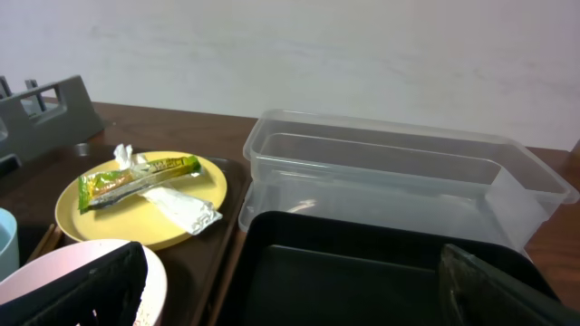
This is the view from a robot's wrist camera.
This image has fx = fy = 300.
If the image were rotated a full 360 degrees, which side would the yellow plate located at (130,221) be on, right or left? left
Suppose the image were accidentally flipped top-to-bottom. On which side of centre would the yellow plate located at (130,221) then be, right or left? left
